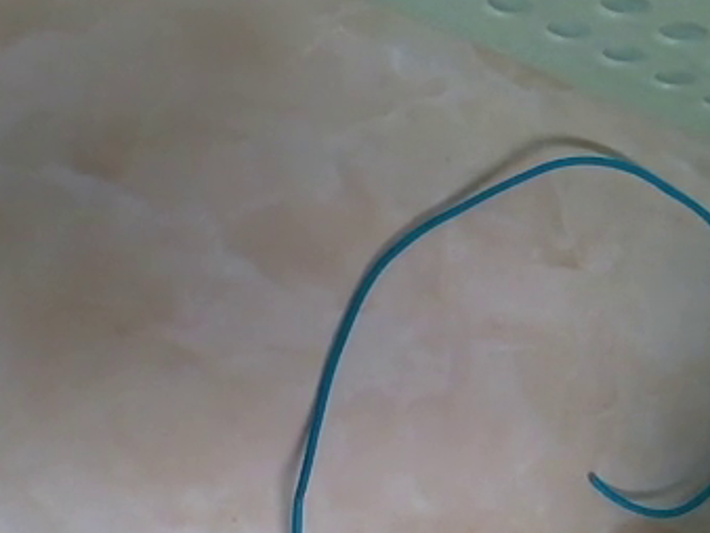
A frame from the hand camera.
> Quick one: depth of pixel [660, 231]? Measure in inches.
~8.5 in
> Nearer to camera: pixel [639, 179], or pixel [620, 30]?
Pixel [620, 30]
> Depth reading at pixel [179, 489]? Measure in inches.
~6.0 in
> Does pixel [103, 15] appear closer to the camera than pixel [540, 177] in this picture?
Yes
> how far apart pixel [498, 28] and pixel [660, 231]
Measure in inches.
~2.8 in
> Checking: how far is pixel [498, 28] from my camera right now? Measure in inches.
~7.0 in
